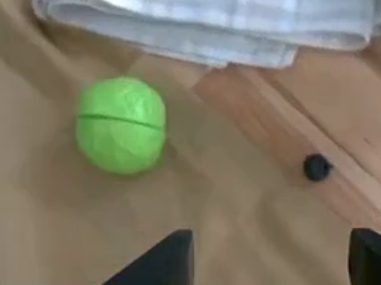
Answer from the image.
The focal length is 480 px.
how wide would u say the light green ball at (122, 124) is
I need it in centimetres. No need to be exact. Reply in plain English.
The estimated width of the light green ball at (122, 124) is 5cm.
From the camera, how far is the light green ball at (122, 124)? I need it in centimetres. No need to be exact. Reply in plain English.
The light green ball at (122, 124) is at a depth of 24cm.
